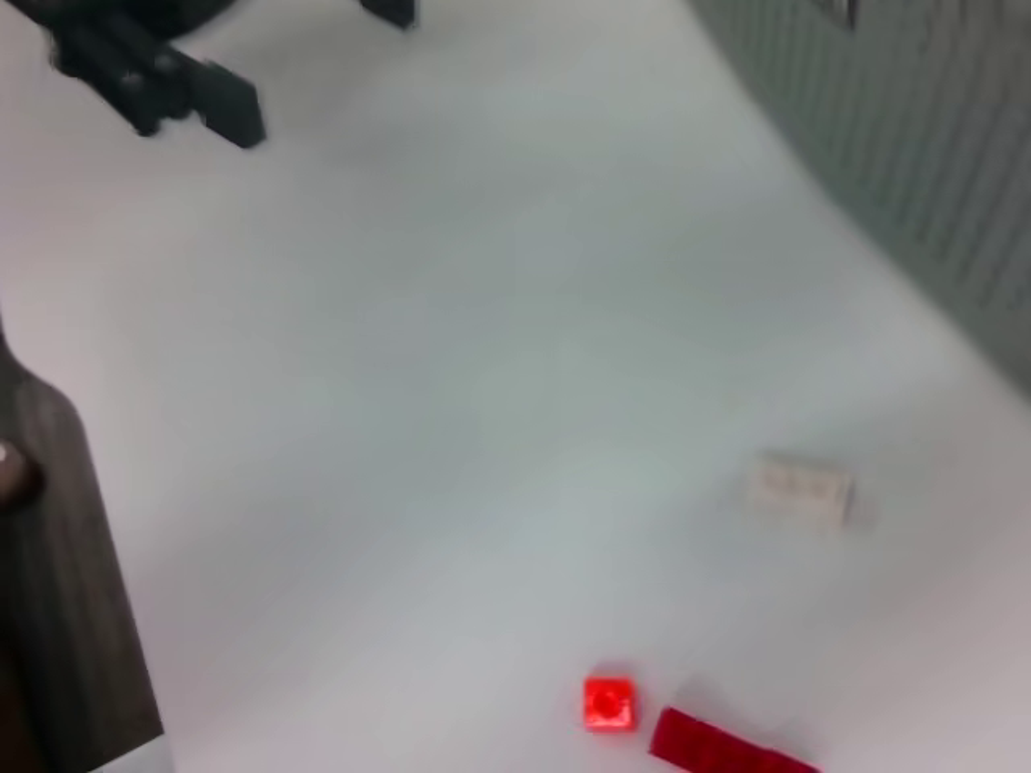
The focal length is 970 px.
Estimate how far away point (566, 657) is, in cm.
34.4
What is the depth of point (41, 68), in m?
0.53
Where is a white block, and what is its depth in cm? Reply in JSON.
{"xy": [798, 487], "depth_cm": 34.8}
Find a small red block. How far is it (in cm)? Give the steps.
Position in the image: (608, 702)
Endpoints: (583, 704), (637, 704)
Apparent size = 637 - 583 = 54 px
Physical size ~ 1.8 cm
Depth = focal length * physical size / apparent size = 970 * 1.8 / 54 = 32.3 cm
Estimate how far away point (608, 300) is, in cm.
40.2
